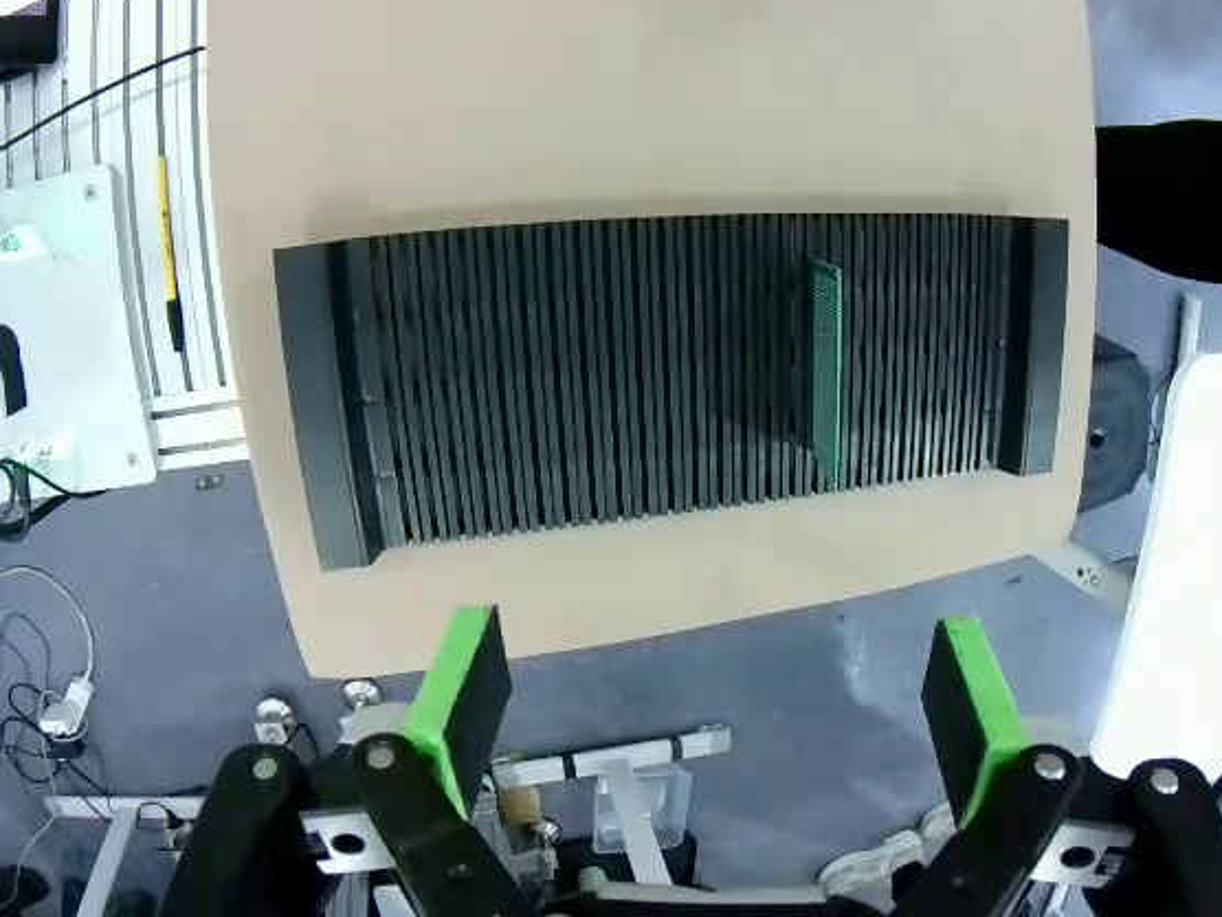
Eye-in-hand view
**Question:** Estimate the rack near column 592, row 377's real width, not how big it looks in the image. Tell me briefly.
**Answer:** roughly 6.9 in

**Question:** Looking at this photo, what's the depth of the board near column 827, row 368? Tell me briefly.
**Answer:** 17.4 in, roughly.

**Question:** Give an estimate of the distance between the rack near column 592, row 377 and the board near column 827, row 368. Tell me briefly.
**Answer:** It comes to 5.2 in.

